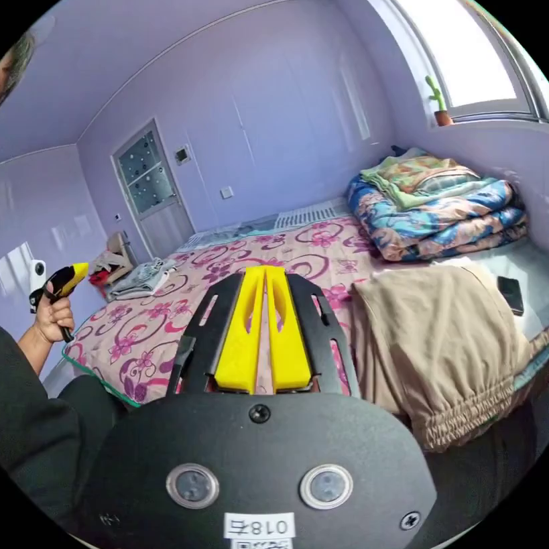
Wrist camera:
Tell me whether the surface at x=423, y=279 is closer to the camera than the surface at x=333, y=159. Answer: Yes.
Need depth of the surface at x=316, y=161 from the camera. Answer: 1.51 meters.
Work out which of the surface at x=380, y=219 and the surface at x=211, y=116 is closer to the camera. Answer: The surface at x=380, y=219.
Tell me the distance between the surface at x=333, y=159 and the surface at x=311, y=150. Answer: 0.21 meters.
